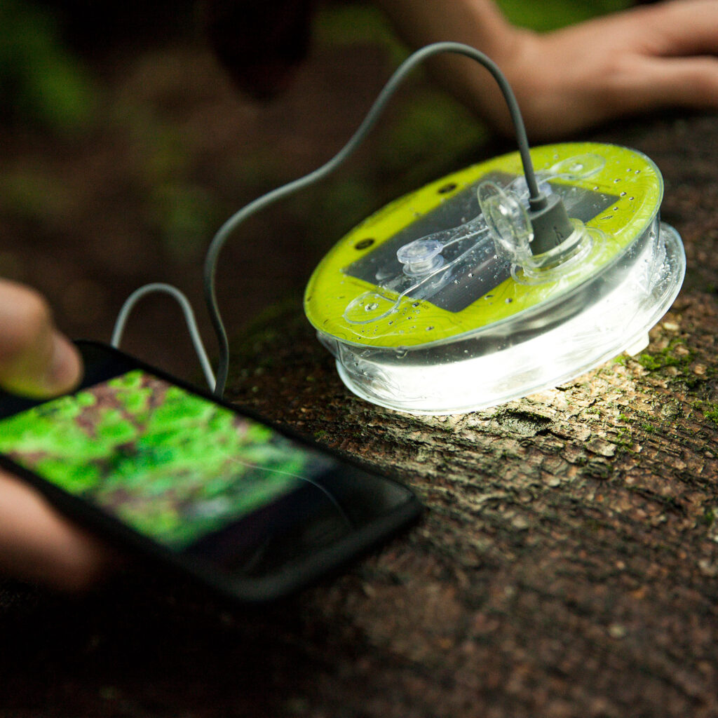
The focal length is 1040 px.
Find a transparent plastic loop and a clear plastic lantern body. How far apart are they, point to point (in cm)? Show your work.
Transparent plastic loop: at (506, 221), depth ~ 35.6 cm
Clear plastic lantern body: at (489, 287), depth ~ 36.1 cm
Difference in the image plane ~ 2.3 cm
Depth difference = 36.1 - 35.6 = 0.5 cm
Total distance = sqrt(difference in the image plane**2 + depth difference**2) = sqrt(2.3**2 + 0.5**2) = 2.4 cm
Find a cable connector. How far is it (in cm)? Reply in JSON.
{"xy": [548, 222], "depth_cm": 35.4}
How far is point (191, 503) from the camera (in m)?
0.337
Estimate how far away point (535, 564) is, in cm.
30.7
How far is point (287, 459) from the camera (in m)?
0.345
